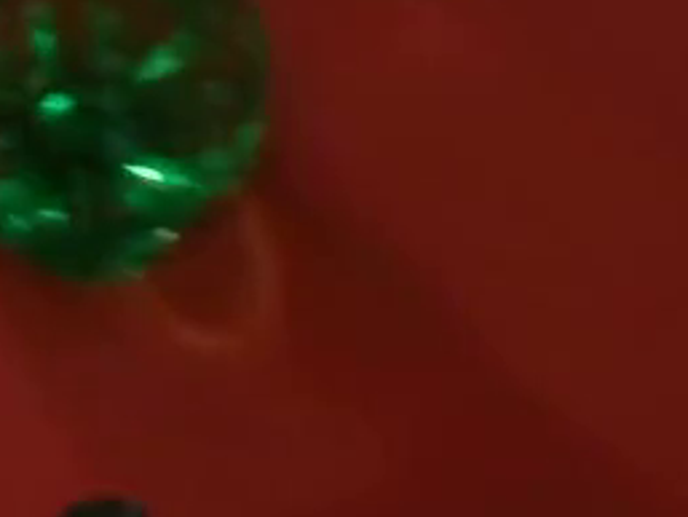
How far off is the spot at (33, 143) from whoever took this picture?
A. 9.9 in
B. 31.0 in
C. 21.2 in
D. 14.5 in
A.
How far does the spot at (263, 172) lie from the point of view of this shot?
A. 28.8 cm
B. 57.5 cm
A.
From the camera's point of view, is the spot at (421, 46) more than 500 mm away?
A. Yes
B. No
B.
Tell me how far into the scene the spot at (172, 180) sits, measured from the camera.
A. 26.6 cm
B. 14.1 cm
A.
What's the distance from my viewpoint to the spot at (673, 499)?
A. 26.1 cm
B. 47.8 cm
A.
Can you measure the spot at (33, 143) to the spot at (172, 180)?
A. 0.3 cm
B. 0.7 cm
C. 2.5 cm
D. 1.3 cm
C.
